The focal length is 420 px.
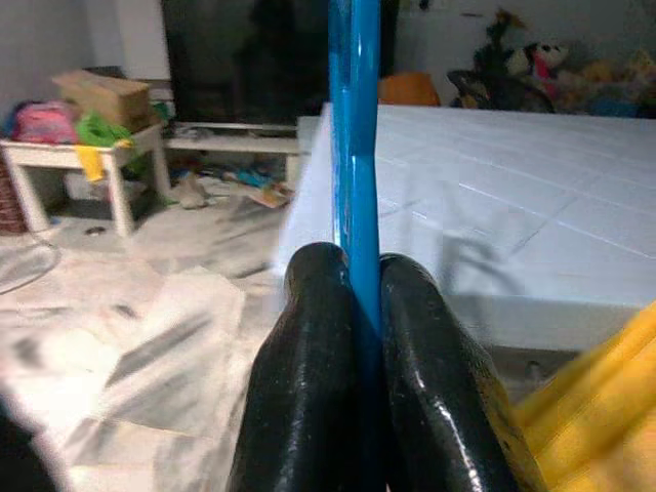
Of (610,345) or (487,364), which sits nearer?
(487,364)

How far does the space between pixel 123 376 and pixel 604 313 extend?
1.202 meters

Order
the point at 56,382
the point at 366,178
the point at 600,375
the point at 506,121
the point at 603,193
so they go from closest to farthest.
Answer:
the point at 366,178 → the point at 600,375 → the point at 603,193 → the point at 506,121 → the point at 56,382

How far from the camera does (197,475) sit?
0.910 meters

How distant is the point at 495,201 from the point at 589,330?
18.7 centimetres

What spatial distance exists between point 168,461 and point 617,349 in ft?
3.170

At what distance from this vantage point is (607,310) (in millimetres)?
264

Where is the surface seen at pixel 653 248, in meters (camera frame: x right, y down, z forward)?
(0.273, 0.003, 0.346)

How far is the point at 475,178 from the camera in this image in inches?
19.33

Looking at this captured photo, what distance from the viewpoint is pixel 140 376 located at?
1146 millimetres

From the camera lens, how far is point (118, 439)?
3.202 ft

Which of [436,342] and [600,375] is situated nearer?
[436,342]

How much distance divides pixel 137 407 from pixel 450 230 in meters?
1.019

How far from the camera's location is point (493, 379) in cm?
6.3

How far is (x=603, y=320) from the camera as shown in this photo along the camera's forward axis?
26.6 centimetres

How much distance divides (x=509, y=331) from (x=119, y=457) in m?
0.992

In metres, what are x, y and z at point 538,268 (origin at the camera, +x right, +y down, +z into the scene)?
(0.154, 0.017, 0.304)

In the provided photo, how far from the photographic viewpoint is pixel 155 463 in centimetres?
92.7

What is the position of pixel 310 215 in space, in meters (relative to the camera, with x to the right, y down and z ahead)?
(-0.017, -0.025, 0.360)

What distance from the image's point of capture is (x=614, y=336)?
26.8 centimetres

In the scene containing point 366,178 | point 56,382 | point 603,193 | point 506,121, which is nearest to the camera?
point 366,178

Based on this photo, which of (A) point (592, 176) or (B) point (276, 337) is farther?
(A) point (592, 176)

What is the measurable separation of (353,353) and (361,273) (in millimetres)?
19
